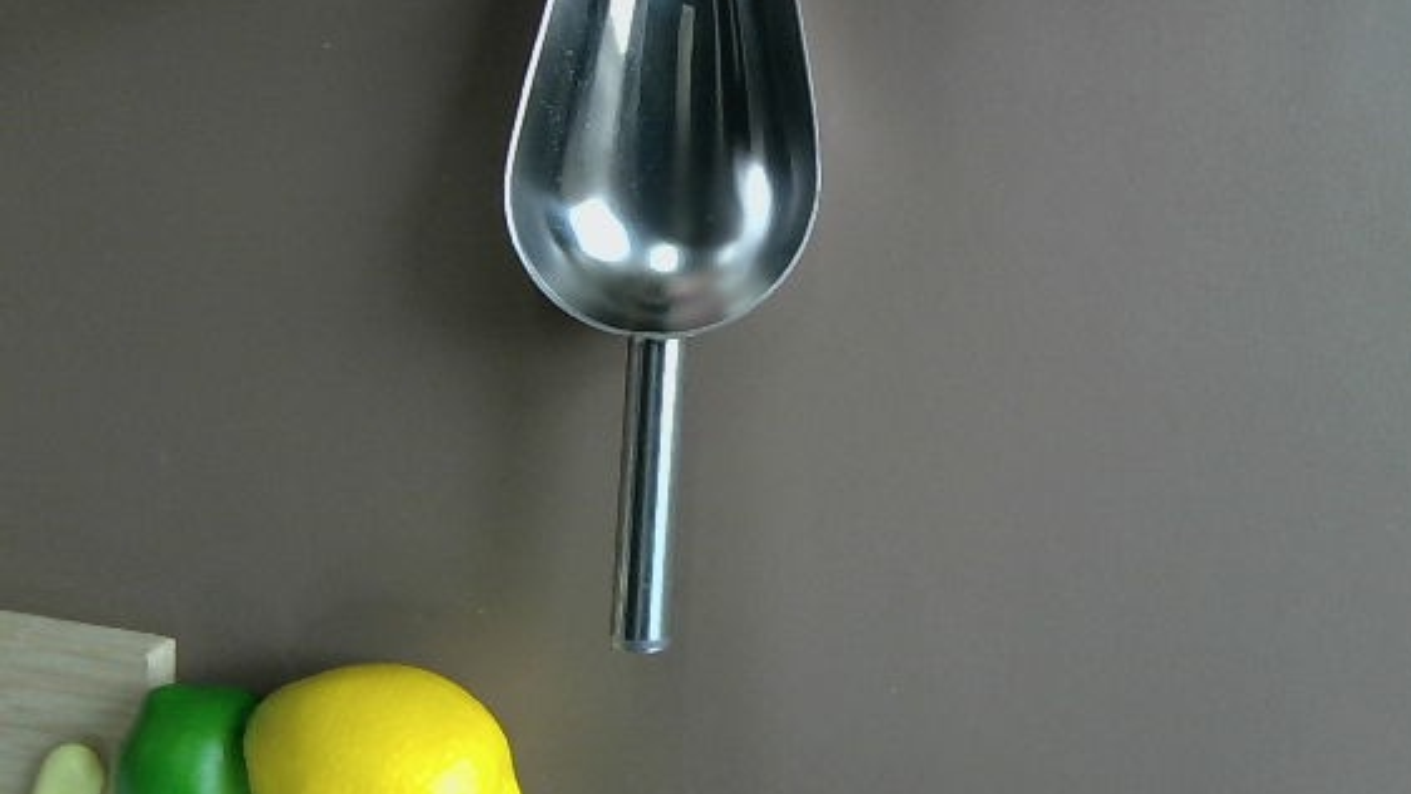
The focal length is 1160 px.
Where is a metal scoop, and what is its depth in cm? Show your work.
Position in the image: (661, 192)
Endpoints: (531, 273), (787, 273)
Size in pixels = 787 − 531 = 256 px
Real size ≈ 7.8 cm
Distance from the camera = focal length × real size ÷ size in pixels = 1160 × 7.8 ÷ 256 = 35.3 cm
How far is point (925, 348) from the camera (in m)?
0.395
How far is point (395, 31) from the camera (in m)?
0.399
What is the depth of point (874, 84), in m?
0.391
